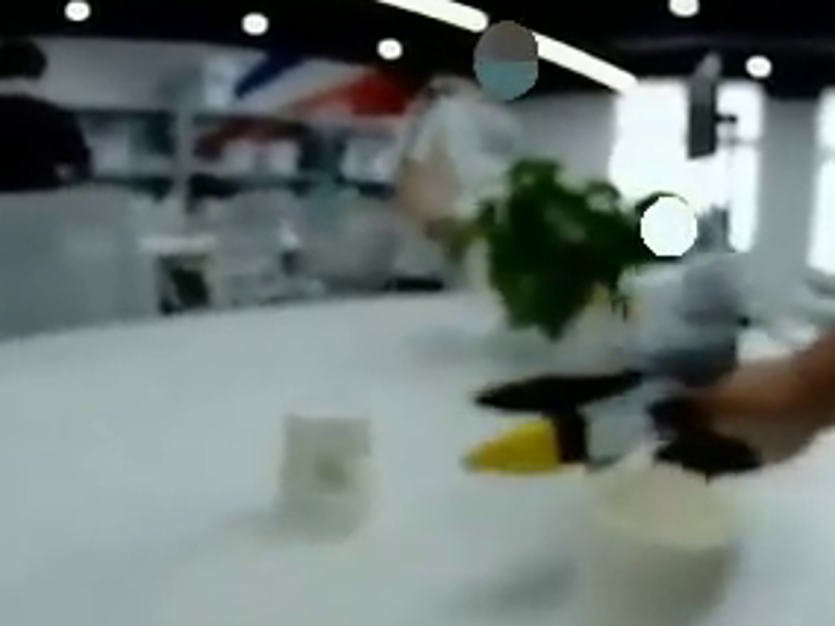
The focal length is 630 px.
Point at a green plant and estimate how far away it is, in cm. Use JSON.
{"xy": [563, 239], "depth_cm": 73.6}
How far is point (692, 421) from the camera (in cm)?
33.2
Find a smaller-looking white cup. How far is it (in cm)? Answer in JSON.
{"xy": [327, 451], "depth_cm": 39.5}
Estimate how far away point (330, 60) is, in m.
5.430
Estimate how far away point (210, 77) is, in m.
4.830
